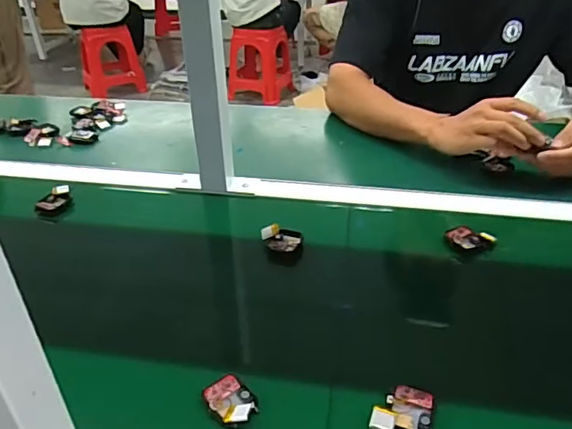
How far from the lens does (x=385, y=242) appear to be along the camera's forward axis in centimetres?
117.1

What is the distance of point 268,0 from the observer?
2.652 meters

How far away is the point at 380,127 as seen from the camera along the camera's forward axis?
0.848 m

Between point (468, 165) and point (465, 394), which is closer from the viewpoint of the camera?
point (468, 165)

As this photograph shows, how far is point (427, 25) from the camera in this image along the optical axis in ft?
3.126

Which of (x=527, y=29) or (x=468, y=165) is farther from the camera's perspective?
(x=527, y=29)

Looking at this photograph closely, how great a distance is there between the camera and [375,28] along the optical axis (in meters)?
0.960

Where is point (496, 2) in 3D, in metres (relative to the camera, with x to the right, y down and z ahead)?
(0.382, -0.383, 0.923)

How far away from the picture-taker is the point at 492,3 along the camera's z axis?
92.4cm

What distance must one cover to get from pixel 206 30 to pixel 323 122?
36.8 cm

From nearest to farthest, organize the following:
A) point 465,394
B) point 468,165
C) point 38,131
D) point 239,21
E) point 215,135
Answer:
point 215,135 → point 468,165 → point 38,131 → point 465,394 → point 239,21

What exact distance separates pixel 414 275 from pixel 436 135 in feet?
1.576

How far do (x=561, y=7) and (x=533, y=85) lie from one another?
1.559m

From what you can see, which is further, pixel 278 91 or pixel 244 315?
pixel 278 91

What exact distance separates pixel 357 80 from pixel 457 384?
0.701 metres

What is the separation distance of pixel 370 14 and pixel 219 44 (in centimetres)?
42.7

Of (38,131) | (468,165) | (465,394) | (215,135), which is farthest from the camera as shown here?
(465,394)

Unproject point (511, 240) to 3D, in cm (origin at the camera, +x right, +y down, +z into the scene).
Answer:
(33.3, 3.8, 75.0)

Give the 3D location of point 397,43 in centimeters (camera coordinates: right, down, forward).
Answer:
(21.4, -32.7, 97.3)

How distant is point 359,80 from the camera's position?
87.9 cm

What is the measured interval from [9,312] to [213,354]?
26.01 inches

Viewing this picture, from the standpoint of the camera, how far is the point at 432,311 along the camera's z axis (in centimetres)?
114.4

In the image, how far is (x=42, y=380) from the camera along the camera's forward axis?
333 mm
